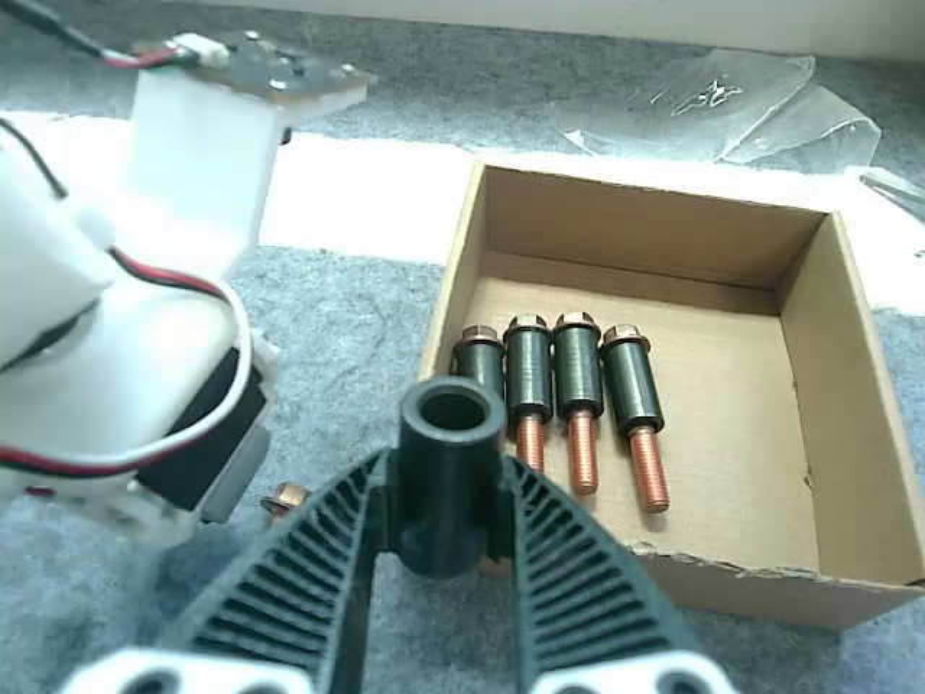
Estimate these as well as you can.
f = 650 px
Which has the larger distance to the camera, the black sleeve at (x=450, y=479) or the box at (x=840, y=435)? the box
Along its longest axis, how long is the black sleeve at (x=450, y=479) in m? 0.038 metres
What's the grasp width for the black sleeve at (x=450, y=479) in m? 0.017 metres
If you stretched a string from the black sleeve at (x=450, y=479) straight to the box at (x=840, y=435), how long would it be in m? 0.182 metres
